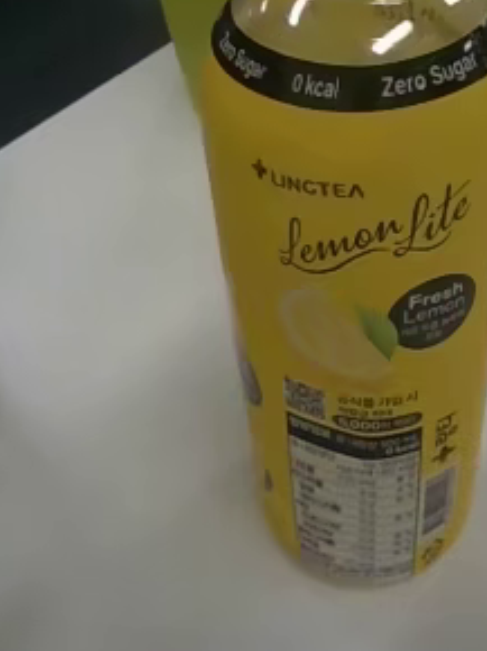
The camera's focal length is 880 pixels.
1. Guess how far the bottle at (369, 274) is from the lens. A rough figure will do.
16 cm
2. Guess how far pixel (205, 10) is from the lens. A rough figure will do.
35 cm
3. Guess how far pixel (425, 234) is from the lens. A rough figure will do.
15 cm
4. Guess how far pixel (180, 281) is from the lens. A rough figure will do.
34 cm
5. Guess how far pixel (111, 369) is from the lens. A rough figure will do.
32 cm
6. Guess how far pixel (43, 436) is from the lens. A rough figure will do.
30 cm
